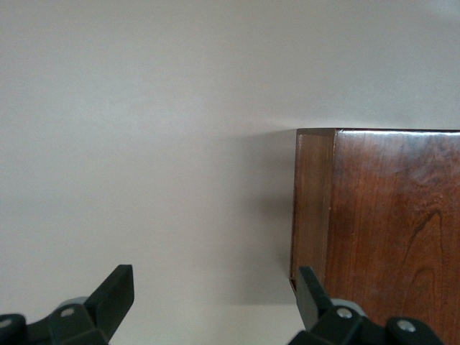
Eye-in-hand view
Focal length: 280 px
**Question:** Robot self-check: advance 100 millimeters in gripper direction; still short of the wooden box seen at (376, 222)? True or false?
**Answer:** True

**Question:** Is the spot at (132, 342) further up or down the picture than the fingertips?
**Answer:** Down

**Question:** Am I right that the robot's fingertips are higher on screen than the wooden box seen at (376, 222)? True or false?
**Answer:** False

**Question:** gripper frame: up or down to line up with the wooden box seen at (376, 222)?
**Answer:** down

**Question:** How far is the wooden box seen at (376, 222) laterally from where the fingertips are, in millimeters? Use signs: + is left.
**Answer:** -219

